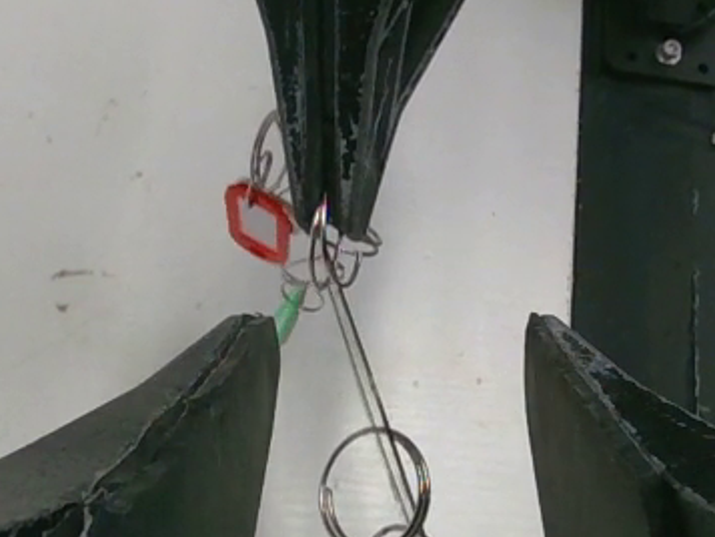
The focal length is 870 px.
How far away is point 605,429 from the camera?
0.09 m

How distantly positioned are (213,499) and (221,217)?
31.9 centimetres

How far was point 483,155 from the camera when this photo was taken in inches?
17.16

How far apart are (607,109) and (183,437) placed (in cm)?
40.1

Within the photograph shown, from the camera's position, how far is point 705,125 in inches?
17.72

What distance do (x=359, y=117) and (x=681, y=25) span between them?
1.197 feet

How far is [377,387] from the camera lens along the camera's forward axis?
0.40 meters

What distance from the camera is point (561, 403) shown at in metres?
0.12

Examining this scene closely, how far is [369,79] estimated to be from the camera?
149 mm

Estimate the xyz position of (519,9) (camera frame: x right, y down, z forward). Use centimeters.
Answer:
(8.9, -14.1, 46.4)

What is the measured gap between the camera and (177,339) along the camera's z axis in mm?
395

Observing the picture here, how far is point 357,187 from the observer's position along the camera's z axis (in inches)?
6.33

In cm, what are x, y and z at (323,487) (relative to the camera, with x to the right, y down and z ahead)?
(-1.4, 9.3, 37.5)

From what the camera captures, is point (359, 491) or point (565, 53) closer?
point (359, 491)

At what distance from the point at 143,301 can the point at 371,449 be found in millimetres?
122

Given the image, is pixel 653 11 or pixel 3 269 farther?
pixel 653 11

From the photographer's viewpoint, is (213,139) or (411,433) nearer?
(411,433)
